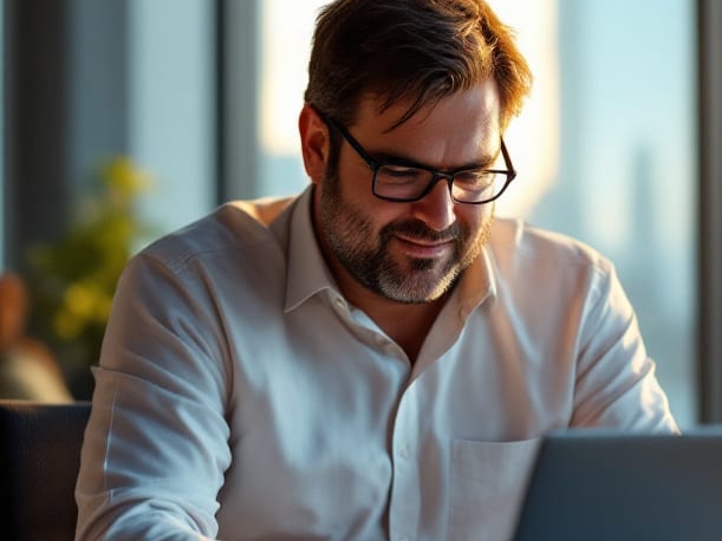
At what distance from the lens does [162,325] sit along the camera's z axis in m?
2.08

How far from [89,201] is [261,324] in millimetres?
5229

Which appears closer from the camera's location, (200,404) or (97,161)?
(200,404)

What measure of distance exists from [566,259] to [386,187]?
0.33 m

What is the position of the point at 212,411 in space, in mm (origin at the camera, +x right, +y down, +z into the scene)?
(-154, 146, 2059)

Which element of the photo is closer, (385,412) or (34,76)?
(385,412)

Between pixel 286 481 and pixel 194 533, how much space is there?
0.27 meters

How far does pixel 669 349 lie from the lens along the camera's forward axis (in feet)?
16.6

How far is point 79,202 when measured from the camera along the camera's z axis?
752 cm

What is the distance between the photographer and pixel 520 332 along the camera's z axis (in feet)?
7.33

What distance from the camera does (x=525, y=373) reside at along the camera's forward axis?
2.22 meters

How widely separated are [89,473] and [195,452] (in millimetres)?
108

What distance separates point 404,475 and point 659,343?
3.05 meters

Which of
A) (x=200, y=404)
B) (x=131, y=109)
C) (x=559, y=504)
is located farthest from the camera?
(x=131, y=109)

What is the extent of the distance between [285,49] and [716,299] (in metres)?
2.57

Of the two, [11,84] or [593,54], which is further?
[11,84]

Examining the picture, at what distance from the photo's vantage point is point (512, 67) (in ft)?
7.07

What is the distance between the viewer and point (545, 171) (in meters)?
5.40

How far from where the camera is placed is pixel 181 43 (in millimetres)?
7424

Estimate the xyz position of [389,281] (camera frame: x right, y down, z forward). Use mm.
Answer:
(30, 12, 2131)

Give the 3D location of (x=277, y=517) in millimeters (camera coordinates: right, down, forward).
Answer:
(-89, 261, 2103)

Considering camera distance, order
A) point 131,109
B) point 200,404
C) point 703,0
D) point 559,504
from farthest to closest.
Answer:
point 131,109 > point 703,0 > point 200,404 > point 559,504

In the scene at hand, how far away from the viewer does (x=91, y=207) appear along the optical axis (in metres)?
7.08
